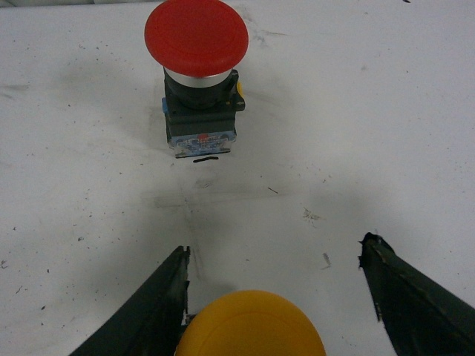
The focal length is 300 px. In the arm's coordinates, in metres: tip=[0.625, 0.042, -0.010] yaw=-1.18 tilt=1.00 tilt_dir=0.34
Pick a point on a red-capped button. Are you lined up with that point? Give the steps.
Red-capped button: pixel (197, 38)
Where the gripper would land if lowered vertically: (244, 274)
Offset right in the picture ≈ -0.026 m
Offset up in the picture ≈ 0.071 m
Picture right, in the arm's axes = (cos(yaw), sin(yaw)) = (cos(-1.18), sin(-1.18)) = (0.381, -0.925)
Picture up, in the arm's axes = (-sin(yaw), cos(yaw)) = (0.925, 0.381)
Move = offset right × picture right + offset up × picture up = -0.026 × (0.381, -0.925) + 0.071 × (0.925, 0.381) = (0.056, 0.051) m
Goal = tip + move = (0.625, 0.042) + (0.056, 0.051) = (0.681, 0.093) m
Distance to move = √(0.056² + 0.051²) = 0.076 m
Lined up (within 0.02 m)? 0.076 ≥ 0.02, so no
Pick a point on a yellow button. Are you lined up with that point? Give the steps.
Yellow button: pixel (251, 326)
Where the gripper would land if lowered vertically: (244, 274)
Offset right in the picture ≈ -0.006 m (measured in the arm's xy plane; from this camera angle, the point appears right of the landing spot)
Offset up in the picture ≈ -0.025 m
Picture right, in the arm's axes = (cos(yaw), sin(yaw)) = (cos(-1.18), sin(-1.18)) = (0.381, -0.925)
Picture up, in the arm's axes = (-sin(yaw), cos(yaw)) = (0.925, 0.381)
Move = offset right × picture right + offset up × picture up = -0.006 × (0.381, -0.925) + (-0.025) × (0.925, 0.381) = (-0.025, -0.004) m
Goal = tip + move = (0.625, 0.042) + (-0.025, -0.004) = (0.600, 0.038) m
Distance to move = √((-0.025)² + (-0.004)²) = 0.025 m
Lined up (within 0.02 m)? 0.025 ≥ 0.02, so no
